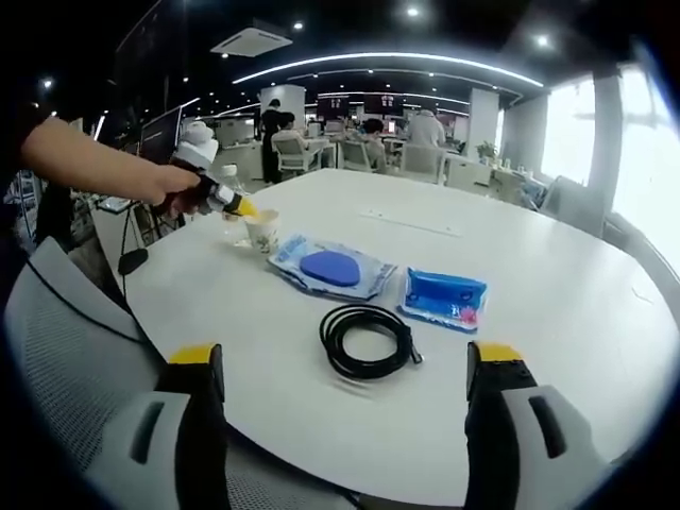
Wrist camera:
Input: Give me the range from the camera to point (458, 320).
Options: 28.9 cm | 17.0 cm
Output: 28.9 cm
Input: What distance separates point (305, 185) from the camera?
Options: 92.4 cm | 162.1 cm
Output: 92.4 cm
Input: Which is farther away in this picture, point (247, 202) or point (460, 166)?
Options: point (247, 202) | point (460, 166)
Output: point (460, 166)
Input: Point (328, 238) or point (318, 70): which one is nearer the camera?
Options: point (318, 70) | point (328, 238)
Output: point (328, 238)
